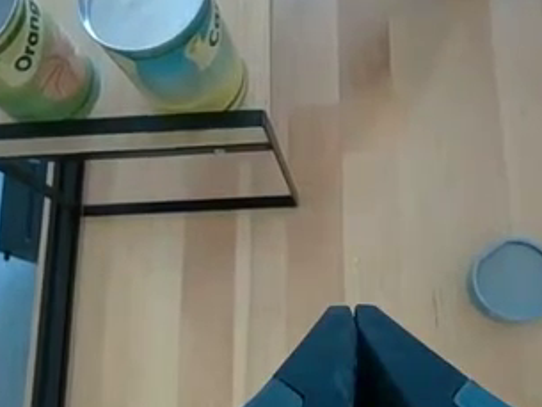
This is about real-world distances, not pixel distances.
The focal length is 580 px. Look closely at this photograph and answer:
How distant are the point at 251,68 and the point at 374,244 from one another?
18.9 centimetres

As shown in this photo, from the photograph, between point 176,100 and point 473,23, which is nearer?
point 176,100

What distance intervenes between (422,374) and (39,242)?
19.89 inches

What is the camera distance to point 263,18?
39.8 centimetres

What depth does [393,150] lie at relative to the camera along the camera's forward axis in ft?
1.67

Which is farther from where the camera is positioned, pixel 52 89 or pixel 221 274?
pixel 221 274

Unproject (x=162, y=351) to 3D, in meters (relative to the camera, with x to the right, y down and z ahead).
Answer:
(-0.092, 0.127, 0.491)

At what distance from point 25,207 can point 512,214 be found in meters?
0.79

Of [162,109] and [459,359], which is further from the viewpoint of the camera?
[459,359]

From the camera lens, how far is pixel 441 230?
48.3 cm

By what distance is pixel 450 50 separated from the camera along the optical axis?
528 millimetres

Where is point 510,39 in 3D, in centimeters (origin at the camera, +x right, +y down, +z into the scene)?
(21.9, -14.9, 52.1)

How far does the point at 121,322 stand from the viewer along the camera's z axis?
1.653 feet

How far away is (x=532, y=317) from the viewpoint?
1.392 ft

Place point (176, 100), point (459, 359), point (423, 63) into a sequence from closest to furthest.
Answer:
point (176, 100)
point (459, 359)
point (423, 63)

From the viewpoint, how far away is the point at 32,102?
354 mm

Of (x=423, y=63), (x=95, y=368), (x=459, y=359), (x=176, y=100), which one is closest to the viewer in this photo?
(x=176, y=100)

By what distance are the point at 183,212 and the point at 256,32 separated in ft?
0.63

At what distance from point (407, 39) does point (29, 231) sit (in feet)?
2.31

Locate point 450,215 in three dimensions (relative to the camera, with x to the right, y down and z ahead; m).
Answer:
(0.153, 0.011, 0.485)

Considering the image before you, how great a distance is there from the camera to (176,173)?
21.10 inches

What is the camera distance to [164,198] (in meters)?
0.53

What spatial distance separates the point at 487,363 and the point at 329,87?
0.910ft
